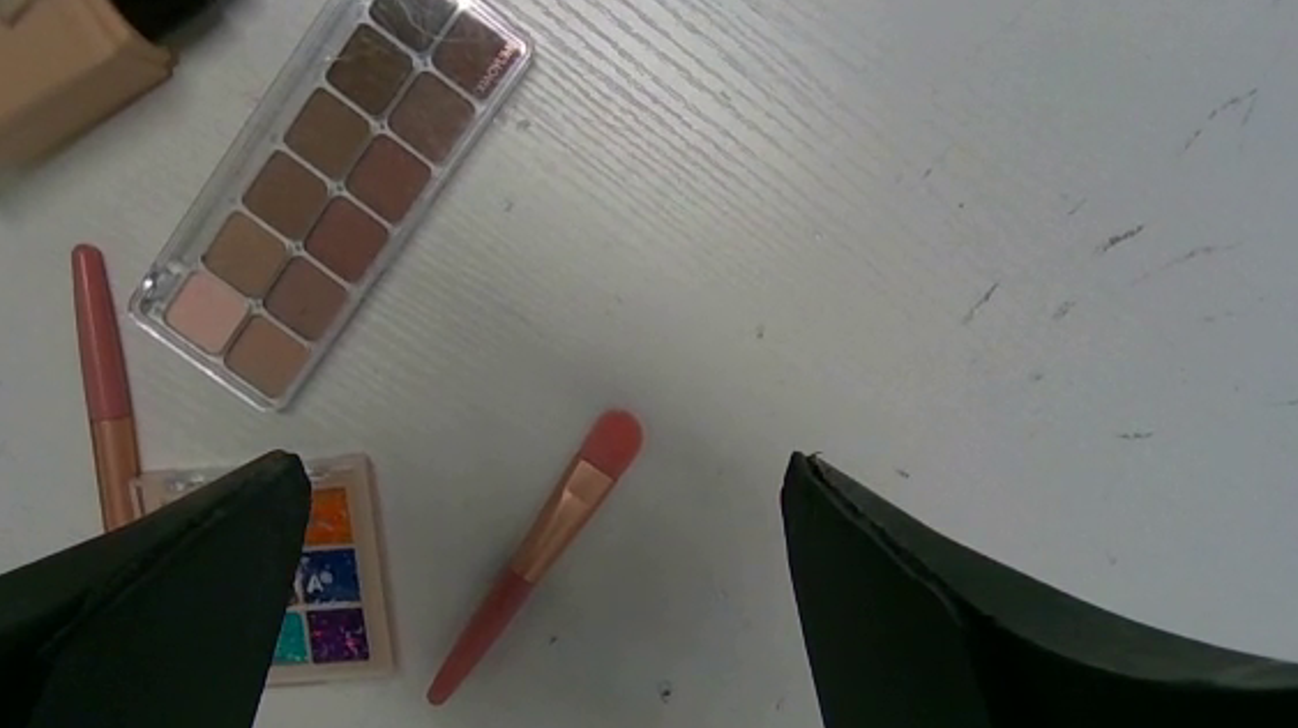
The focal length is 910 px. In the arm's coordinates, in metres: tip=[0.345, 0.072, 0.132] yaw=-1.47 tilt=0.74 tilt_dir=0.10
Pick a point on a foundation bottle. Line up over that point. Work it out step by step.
Foundation bottle: pixel (56, 49)
Going straight down, the gripper lands at: (558, 371)
Error right in the image ~ -0.125 m
Error up in the image ~ 0.085 m
Image right, in the arm's axes = (cos(yaw), sin(yaw)) = (cos(-1.47), sin(-1.47)) = (0.101, -0.995)
Image up, in the arm's axes = (-sin(yaw), cos(yaw)) = (0.995, 0.101)
Move = error right * image right + error up * image up = -0.125 * (0.101, -0.995) + 0.085 * (0.995, 0.101) = (0.072, 0.133) m
Goal = tip + move = (0.345, 0.072) + (0.072, 0.133) = (0.417, 0.205) m
Distance to move = sqrt(0.072**2 + 0.133**2) = 0.151 m
Lined up to begin with (within 0.02 m)? 0.151 >= 0.02, so no
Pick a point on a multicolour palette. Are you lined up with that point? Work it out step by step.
Multicolour palette: pixel (337, 620)
Going straight down, the gripper lands at: (558, 371)
Error right in the image ~ -0.067 m
Error up in the image ~ -0.079 m
Image right, in the arm's axes = (cos(yaw), sin(yaw)) = (cos(-1.47), sin(-1.47)) = (0.101, -0.995)
Image up, in the arm's axes = (-sin(yaw), cos(yaw)) = (0.995, 0.101)
Move = error right * image right + error up * image up = -0.067 * (0.101, -0.995) + (-0.079) * (0.995, 0.101) = (-0.085, 0.059) m
Goal = tip + move = (0.345, 0.072) + (-0.085, 0.059) = (0.260, 0.131) m
Distance to move = sqrt((-0.085)**2 + 0.059**2) = 0.103 m
Lined up (within 0.02 m)? 0.103 >= 0.02, so no
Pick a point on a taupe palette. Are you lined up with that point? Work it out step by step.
Taupe palette: pixel (367, 120)
Going straight down, the gripper lands at: (558, 371)
Error right in the image ~ -0.054 m
Error up in the image ~ 0.071 m
Image right, in the arm's axes = (cos(yaw), sin(yaw)) = (cos(-1.47), sin(-1.47)) = (0.101, -0.995)
Image up, in the arm's axes = (-sin(yaw), cos(yaw)) = (0.995, 0.101)
Move = error right * image right + error up * image up = -0.054 * (0.101, -0.995) + 0.071 * (0.995, 0.101) = (0.065, 0.061) m
Goal = tip + move = (0.345, 0.072) + (0.065, 0.061) = (0.410, 0.133) m
Distance to move = sqrt(0.065**2 + 0.061**2) = 0.089 m
Lined up (within 0.02 m)? 0.089 >= 0.02, so no
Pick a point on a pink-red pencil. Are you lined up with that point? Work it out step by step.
Pink-red pencil: pixel (614, 443)
Going straight down, the gripper lands at: (558, 371)
Error right in the image ~ 0.017 m
Error up in the image ~ -0.022 m
Image right, in the arm's axes = (cos(yaw), sin(yaw)) = (cos(-1.47), sin(-1.47)) = (0.101, -0.995)
Image up, in the arm's axes = (-sin(yaw), cos(yaw)) = (0.995, 0.101)
Move = error right * image right + error up * image up = 0.017 * (0.101, -0.995) + (-0.022) * (0.995, 0.101) = (-0.020, -0.019) m
Goal = tip + move = (0.345, 0.072) + (-0.020, -0.019) = (0.325, 0.053) m
Distance to move = sqrt((-0.020)**2 + (-0.019)**2) = 0.028 m
Lined up (within 0.02 m)? 0.028 >= 0.02, so no
